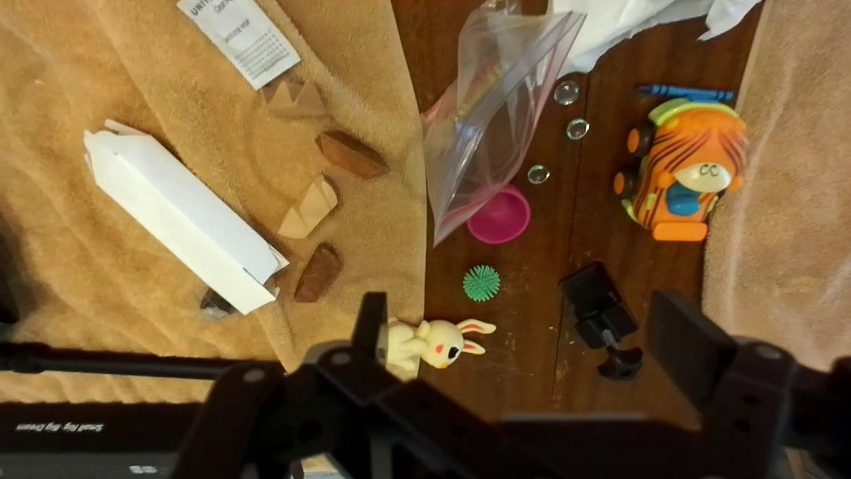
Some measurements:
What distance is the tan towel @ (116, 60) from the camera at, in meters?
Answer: Around 0.374 meters.
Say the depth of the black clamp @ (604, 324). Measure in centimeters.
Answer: Around 48.9 centimeters.
